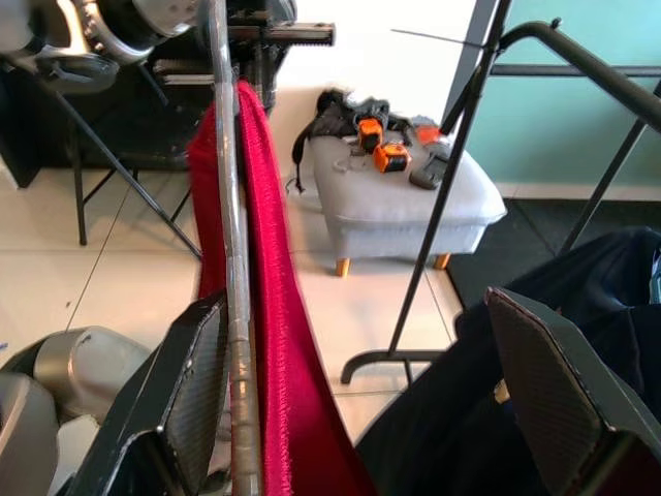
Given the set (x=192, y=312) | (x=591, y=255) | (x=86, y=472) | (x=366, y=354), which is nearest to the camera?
(x=86, y=472)

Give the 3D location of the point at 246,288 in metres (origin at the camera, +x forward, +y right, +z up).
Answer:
(0.101, -0.021, -0.010)

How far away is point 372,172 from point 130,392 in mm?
1070

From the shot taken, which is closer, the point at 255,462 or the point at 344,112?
the point at 255,462

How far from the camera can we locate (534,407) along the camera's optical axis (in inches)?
3.35

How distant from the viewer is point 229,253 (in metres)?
0.11

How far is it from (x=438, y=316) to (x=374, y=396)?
31.8cm

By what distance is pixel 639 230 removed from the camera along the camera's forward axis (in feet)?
1.18

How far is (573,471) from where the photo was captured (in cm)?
7.5

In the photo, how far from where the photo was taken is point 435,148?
3.799ft

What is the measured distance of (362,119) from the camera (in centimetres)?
118.3

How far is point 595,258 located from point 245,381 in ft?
1.19

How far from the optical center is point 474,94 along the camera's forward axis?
636mm

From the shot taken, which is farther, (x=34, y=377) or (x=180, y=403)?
(x=34, y=377)

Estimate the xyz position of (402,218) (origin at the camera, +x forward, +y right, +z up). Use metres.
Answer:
(1.015, 0.168, 0.067)

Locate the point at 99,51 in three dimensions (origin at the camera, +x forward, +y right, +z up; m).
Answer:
(0.306, -0.171, 0.143)

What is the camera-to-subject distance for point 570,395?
7.3 cm

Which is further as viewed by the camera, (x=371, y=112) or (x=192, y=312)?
(x=371, y=112)

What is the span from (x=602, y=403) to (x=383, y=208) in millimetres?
974

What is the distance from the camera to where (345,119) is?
1191mm

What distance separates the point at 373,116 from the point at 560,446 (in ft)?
3.89

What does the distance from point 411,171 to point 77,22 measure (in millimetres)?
883

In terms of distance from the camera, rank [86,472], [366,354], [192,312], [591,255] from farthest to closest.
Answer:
[366,354]
[591,255]
[192,312]
[86,472]
